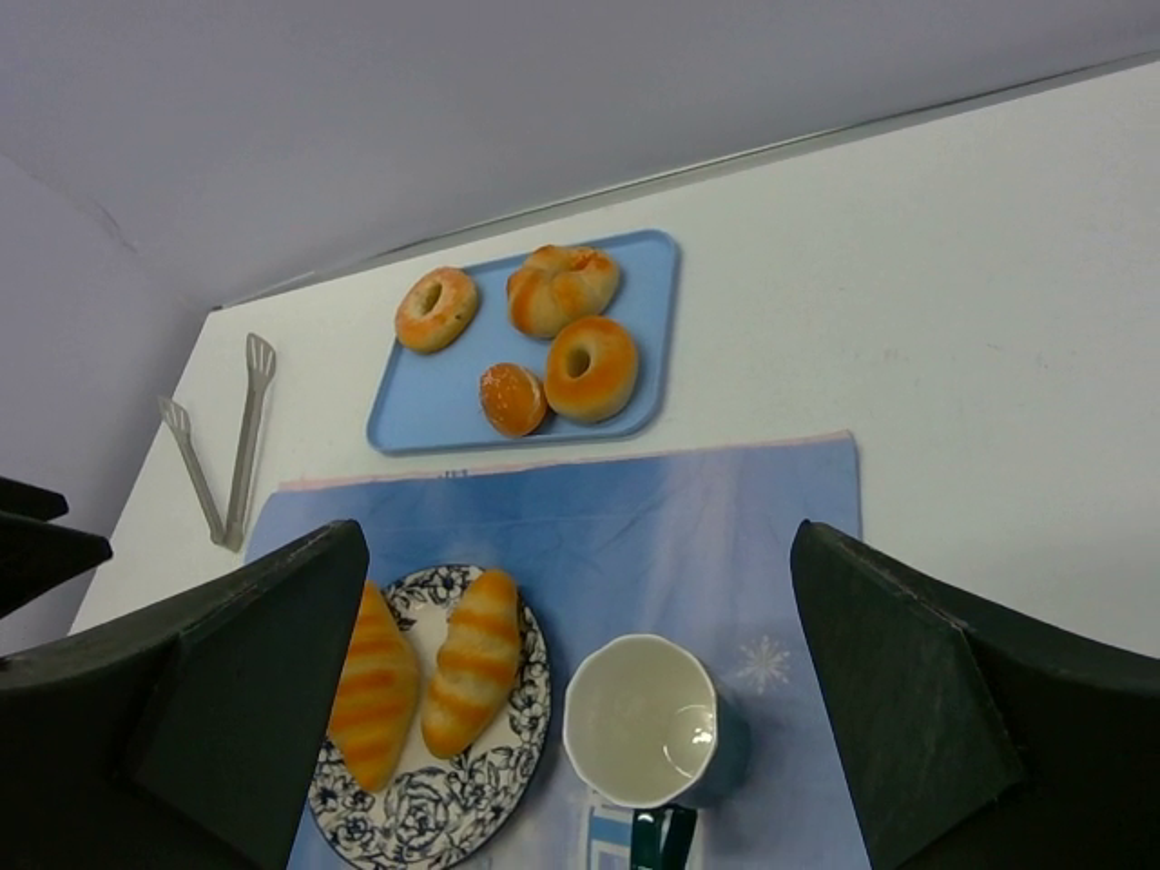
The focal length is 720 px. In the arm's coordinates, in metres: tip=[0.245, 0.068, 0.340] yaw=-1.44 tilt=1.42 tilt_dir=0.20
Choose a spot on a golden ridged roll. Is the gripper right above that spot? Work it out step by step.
Golden ridged roll: pixel (477, 662)
Going straight down, the gripper lands at: (824, 747)
Gap right in the picture ≈ -0.211 m
Gap up in the picture ≈ 0.060 m
Picture right, in the arm's axes = (cos(yaw), sin(yaw)) = (cos(-1.44), sin(-1.44)) = (0.130, -0.991)
Picture up, in the arm's axes = (-sin(yaw), cos(yaw)) = (0.991, 0.130)
Move = gap right × picture right + gap up × picture up = -0.211 × (0.130, -0.991) + 0.060 × (0.991, 0.130) = (0.032, 0.217) m
Goal = tip + move = (0.245, 0.068) + (0.032, 0.217) = (0.277, 0.285) m
Length of the move = √(0.032² + 0.217²) = 0.219 m
Lined up (within 0.02 m)? 0.219 ≥ 0.02, so no
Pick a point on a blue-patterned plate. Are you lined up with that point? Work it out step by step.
Blue-patterned plate: pixel (441, 807)
Going straight down, the gripper lands at: (824, 747)
Gap right in the picture ≈ -0.256 m
Gap up in the picture ≈ -0.025 m
Picture right, in the arm's axes = (cos(yaw), sin(yaw)) = (cos(-1.44), sin(-1.44)) = (0.130, -0.991)
Picture up, in the arm's axes = (-sin(yaw), cos(yaw)) = (0.991, 0.130)
Move = gap right × picture right + gap up × picture up = -0.256 × (0.130, -0.991) + (-0.025) × (0.991, 0.130) = (-0.058, 0.250) m
Goal = tip + move = (0.245, 0.068) + (-0.058, 0.250) = (0.187, 0.318) m
Length of the move = √((-0.058)² + 0.250²) = 0.257 m
Lined up (within 0.02 m)? 0.257 ≥ 0.02, so no
